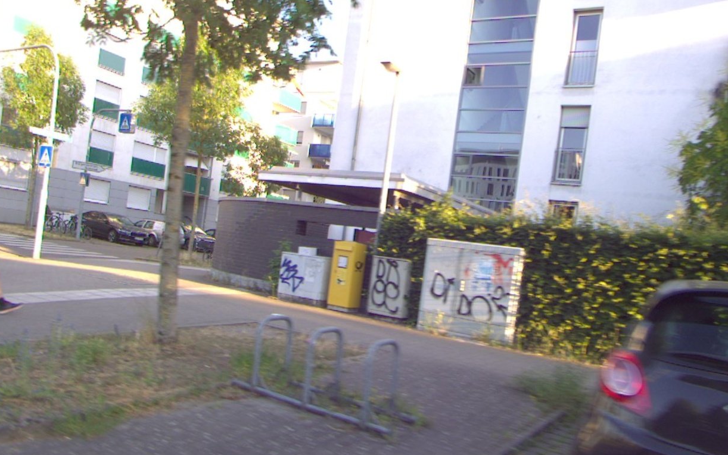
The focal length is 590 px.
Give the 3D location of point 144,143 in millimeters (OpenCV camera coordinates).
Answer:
(-14190, -5224, 39870)

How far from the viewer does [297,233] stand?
12.6 meters

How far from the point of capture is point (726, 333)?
2899 mm

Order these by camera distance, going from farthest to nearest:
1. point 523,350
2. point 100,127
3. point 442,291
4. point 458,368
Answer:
point 100,127
point 442,291
point 523,350
point 458,368

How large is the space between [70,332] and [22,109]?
24.5 m

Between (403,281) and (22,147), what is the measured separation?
2571cm

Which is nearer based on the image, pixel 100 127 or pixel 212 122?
pixel 212 122

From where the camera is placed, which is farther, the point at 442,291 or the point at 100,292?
the point at 100,292

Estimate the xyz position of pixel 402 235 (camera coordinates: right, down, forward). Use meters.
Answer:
(0.71, 0.15, 10.67)

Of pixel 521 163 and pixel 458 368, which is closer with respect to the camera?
pixel 458 368

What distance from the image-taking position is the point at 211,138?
78.6ft

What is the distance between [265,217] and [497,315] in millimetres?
6100

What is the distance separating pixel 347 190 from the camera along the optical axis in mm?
12770

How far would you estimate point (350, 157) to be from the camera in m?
21.2

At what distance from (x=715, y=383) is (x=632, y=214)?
1465 cm

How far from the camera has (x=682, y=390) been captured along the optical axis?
2.63 meters

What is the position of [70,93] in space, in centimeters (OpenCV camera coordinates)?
(-1351, -589, 2872)

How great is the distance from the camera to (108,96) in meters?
37.8

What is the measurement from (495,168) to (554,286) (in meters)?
14.7

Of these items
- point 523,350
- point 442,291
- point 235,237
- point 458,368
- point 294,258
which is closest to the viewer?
point 458,368

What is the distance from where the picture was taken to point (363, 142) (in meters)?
20.9

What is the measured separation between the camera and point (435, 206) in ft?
35.8

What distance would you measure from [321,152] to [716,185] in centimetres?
4777
